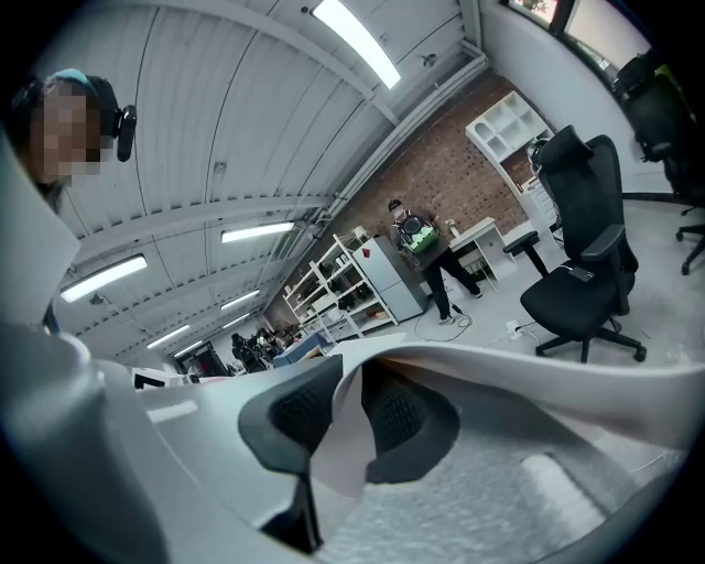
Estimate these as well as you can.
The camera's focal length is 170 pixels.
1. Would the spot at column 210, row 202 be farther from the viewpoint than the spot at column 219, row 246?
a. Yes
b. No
b
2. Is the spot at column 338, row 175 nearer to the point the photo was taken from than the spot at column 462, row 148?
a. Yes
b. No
b
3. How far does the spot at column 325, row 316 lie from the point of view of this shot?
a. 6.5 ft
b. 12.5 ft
b
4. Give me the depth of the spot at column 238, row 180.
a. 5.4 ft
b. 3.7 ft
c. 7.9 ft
a
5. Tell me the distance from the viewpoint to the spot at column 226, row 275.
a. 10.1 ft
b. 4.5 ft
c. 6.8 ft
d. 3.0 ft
a
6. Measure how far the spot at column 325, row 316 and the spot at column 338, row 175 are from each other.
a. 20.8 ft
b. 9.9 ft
b
